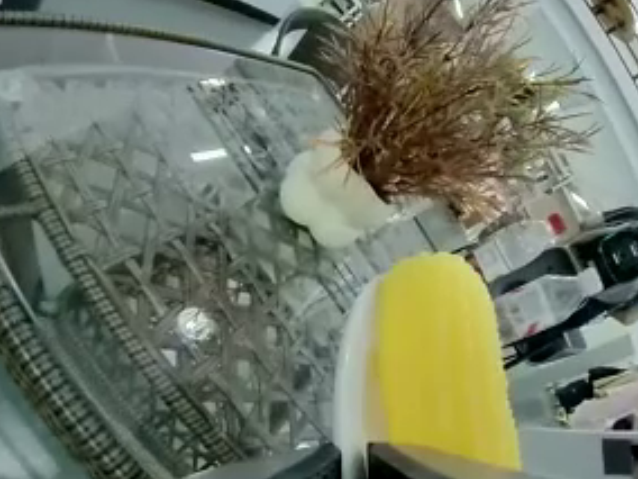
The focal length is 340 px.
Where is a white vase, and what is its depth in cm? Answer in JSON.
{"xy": [326, 196], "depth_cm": 29.1}
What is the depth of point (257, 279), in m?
0.269
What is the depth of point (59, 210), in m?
0.157
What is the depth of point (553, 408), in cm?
517.6
